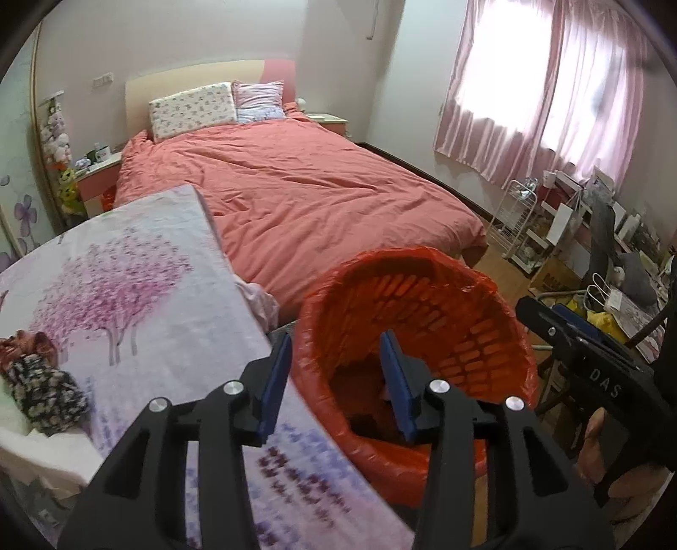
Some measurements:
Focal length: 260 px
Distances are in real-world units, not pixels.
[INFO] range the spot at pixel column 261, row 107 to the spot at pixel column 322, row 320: 6.8 feet
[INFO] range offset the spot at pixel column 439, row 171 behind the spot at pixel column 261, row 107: 2.1 feet
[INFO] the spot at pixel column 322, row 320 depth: 0.8 feet
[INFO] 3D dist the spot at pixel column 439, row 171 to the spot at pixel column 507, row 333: 8.1 feet
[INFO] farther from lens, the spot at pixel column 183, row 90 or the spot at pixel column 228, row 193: the spot at pixel column 183, row 90
